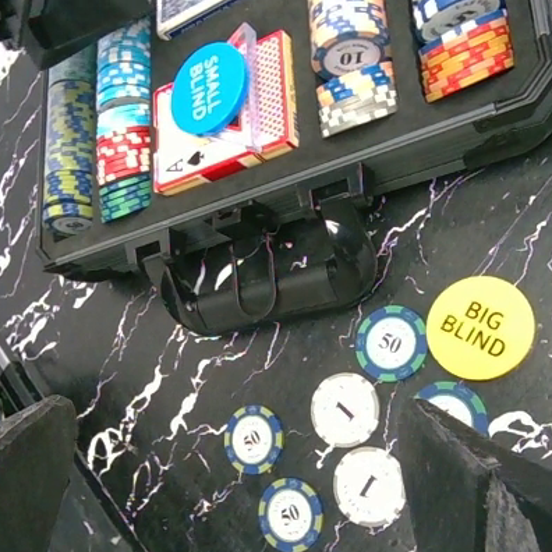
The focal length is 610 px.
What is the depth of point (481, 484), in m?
0.092
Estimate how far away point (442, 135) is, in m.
0.268
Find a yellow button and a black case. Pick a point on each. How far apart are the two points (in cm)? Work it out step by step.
Yellow button: at (483, 315), depth ≈ 28.8 cm
Black case: at (453, 134), depth ≈ 26.7 cm
Gap across the image ≈ 8.2 cm
Depth gap = 28.8 - 26.7 = 2.1 cm
Straight-line distance = sqrt(gap across the image^2 + depth gap^2) = sqrt(8.2^2 + 2.1^2) = 8.5 cm
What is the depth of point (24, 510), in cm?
11.8
